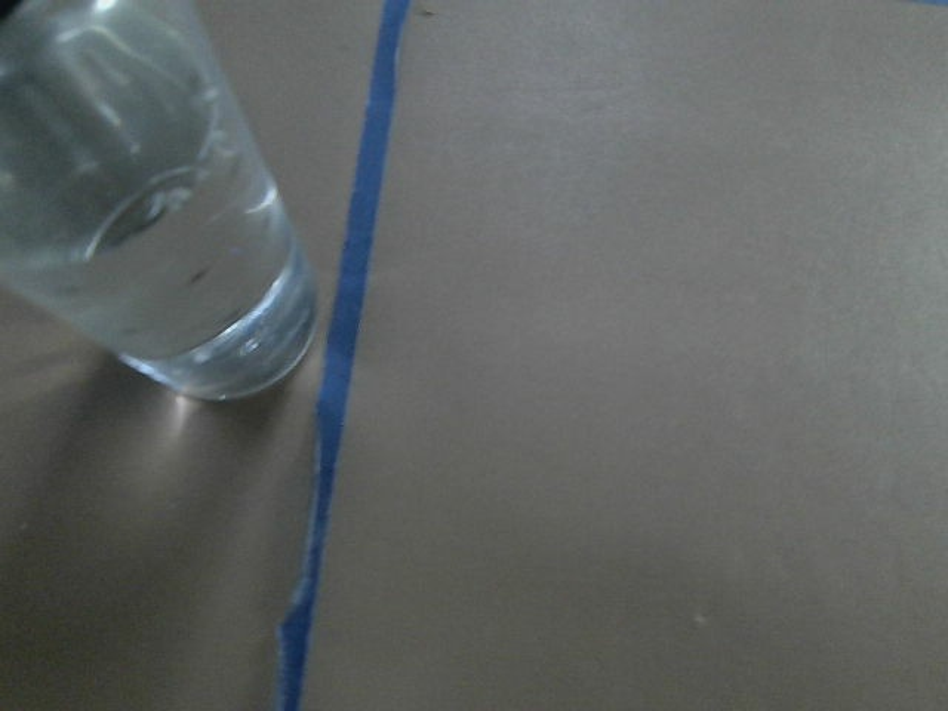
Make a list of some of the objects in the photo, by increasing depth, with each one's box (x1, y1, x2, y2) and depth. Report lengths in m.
- clear glass of water: [0, 0, 316, 400]; 0.129 m
- blue tape: [277, 0, 410, 711]; 0.221 m

